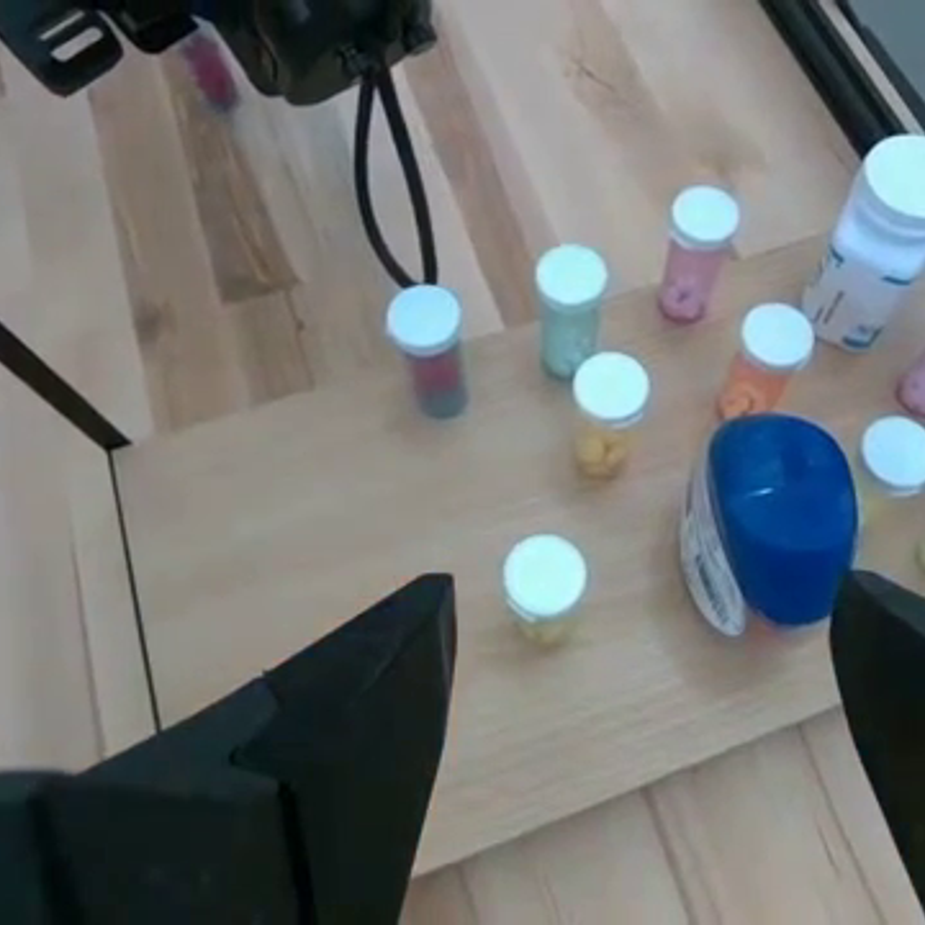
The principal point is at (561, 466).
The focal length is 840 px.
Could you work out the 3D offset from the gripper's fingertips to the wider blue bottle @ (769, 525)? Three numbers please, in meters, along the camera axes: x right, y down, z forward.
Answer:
(0.048, -0.001, 0.135)
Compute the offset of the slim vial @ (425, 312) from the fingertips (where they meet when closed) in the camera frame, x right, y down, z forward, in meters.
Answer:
(-0.063, -0.074, 0.194)
